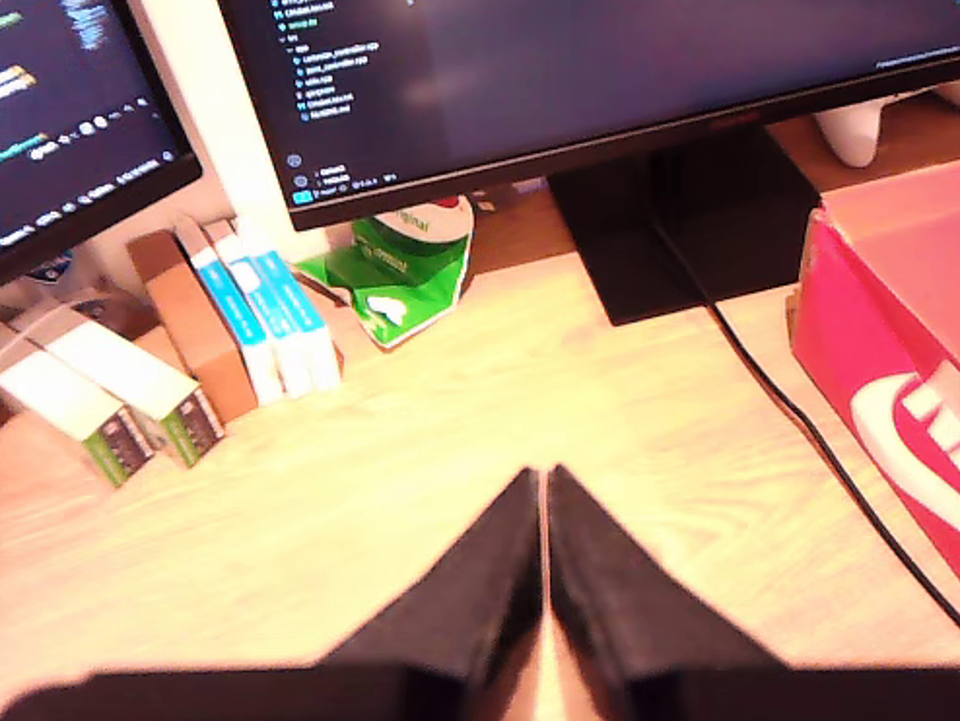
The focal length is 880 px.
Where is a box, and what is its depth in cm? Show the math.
Location: (191, 319)
Edge pixels: (172, 337), (214, 313)
Apparent size = sqrt((214 - 172)^2 + (337 - 313)^2) = 48 px
Actual size: about 2.9 cm
Depth = focal length * actual size / apparent size = 880 * 2.9 / 48 = 53.2 cm
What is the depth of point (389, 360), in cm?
58.9
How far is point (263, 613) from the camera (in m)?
0.463
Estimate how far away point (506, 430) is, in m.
0.535
